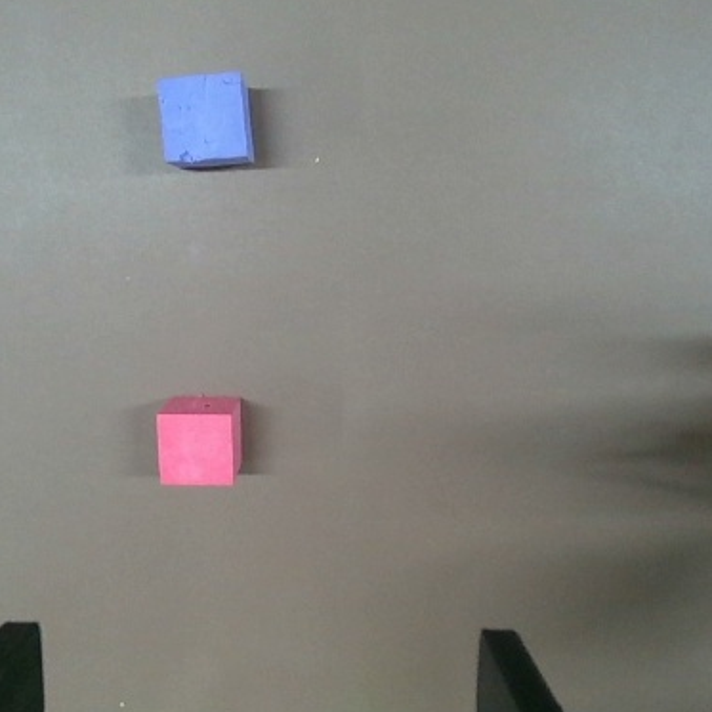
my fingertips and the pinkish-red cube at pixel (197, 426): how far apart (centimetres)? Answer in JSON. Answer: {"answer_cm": 42.6}
